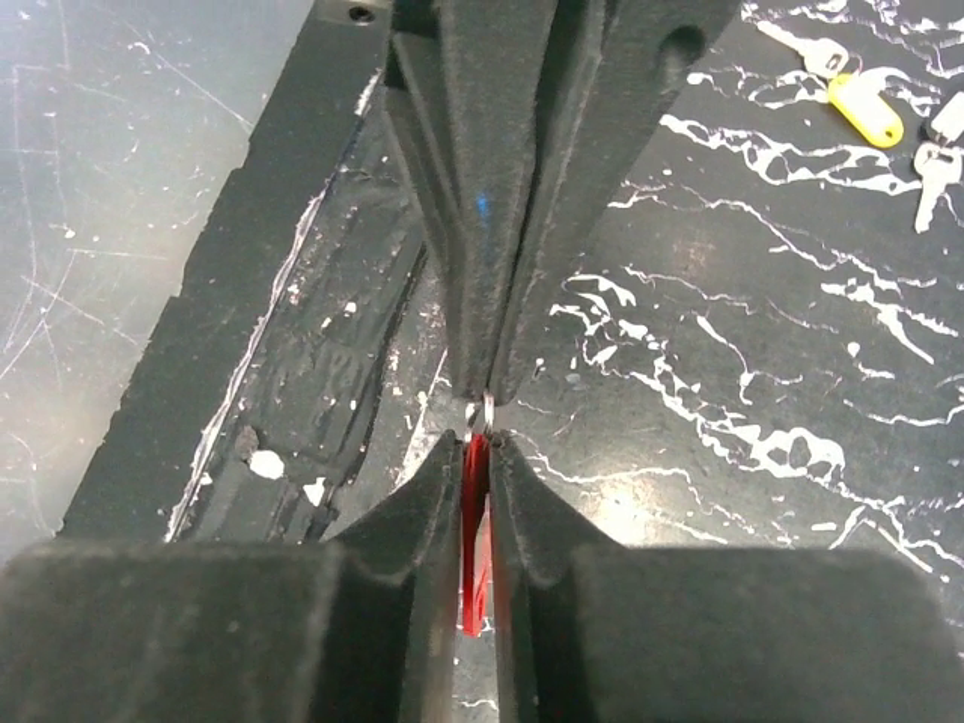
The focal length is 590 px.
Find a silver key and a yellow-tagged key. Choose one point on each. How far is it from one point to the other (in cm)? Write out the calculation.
Silver key: at (824, 56), depth ≈ 33.6 cm
Yellow-tagged key: at (854, 97), depth ≈ 32.5 cm
Offset in the image plane ≈ 3.0 cm
Depth offset = 33.6 - 32.5 = 1.1 cm
Distance = sqrt(offset in the image plane^2 + depth offset^2) = sqrt(3.0^2 + 1.1^2) = 3.2 cm
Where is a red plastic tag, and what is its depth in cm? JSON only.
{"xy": [476, 500], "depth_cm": 12.8}
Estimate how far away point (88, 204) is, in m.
0.333
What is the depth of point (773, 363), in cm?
29.7
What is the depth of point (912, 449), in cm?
28.5
